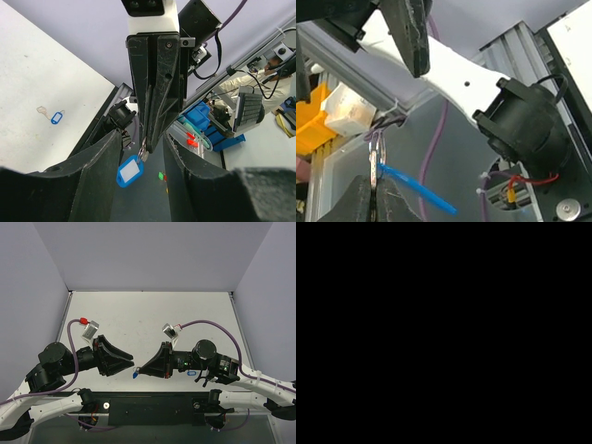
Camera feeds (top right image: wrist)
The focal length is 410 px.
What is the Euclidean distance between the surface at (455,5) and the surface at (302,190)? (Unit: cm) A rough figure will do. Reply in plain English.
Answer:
Going straight from the surface at (455,5) to the surface at (302,190) covers 197 centimeters.
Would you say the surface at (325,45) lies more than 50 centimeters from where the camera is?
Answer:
yes
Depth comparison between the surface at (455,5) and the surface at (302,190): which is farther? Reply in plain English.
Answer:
Of the surface at (455,5) and the surface at (302,190), the one farther from the camera is the surface at (302,190).
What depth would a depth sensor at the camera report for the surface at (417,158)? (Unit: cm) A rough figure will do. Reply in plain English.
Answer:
In camera coordinates, the surface at (417,158) has a depth of 76 centimeters.
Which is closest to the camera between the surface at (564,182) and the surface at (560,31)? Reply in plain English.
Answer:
Between the surface at (564,182) and the surface at (560,31), the one more in the foreground is the surface at (564,182).
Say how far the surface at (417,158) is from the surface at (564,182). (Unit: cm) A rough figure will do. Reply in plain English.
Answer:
From the surface at (417,158) to the surface at (564,182) it is 29 centimeters.
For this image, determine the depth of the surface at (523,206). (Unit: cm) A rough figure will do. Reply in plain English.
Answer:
The camera's distance to the surface at (523,206) comes out to 57 centimeters.
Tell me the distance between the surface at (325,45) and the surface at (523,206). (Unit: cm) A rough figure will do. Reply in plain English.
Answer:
The surface at (325,45) and the surface at (523,206) sit about 44 centimeters from each other.
